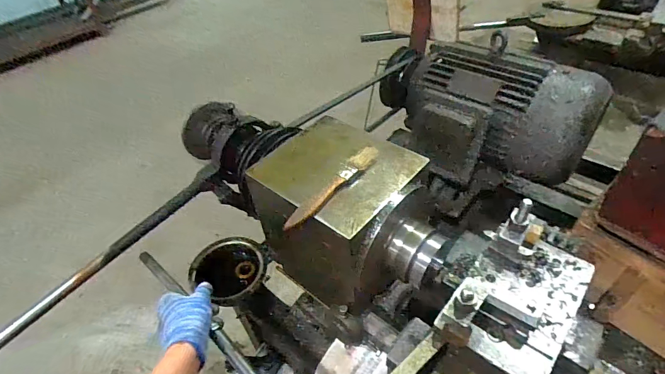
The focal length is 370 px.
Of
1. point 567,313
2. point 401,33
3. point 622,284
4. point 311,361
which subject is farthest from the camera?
point 401,33

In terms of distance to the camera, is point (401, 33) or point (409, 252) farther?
point (401, 33)

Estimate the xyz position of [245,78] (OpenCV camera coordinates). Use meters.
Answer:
(-0.298, -0.373, 1.288)

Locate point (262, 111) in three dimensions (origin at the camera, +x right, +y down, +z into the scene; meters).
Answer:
(-0.249, -0.267, 1.327)

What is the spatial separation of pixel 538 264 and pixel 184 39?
1036 millimetres

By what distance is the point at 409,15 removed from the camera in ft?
2.965

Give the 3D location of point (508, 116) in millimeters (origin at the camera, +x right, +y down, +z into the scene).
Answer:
(278, -111, 592)

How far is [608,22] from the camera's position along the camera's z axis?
3.667ft

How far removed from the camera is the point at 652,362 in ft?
1.750

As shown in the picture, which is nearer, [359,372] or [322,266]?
[359,372]

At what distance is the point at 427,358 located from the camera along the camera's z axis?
0.402 m

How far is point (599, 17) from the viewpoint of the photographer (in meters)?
1.101

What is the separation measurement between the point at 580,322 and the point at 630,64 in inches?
33.53

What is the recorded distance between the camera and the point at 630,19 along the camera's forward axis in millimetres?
1036

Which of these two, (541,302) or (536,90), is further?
(536,90)

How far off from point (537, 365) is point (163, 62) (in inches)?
40.55

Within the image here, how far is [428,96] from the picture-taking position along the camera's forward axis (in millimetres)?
622

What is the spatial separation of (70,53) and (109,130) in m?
0.154

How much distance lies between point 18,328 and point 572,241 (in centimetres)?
70.0

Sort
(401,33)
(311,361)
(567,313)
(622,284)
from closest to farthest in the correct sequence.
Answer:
(567,313), (622,284), (311,361), (401,33)

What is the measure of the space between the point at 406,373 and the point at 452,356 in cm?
6.0

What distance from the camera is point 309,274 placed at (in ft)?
1.975

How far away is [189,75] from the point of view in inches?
42.46
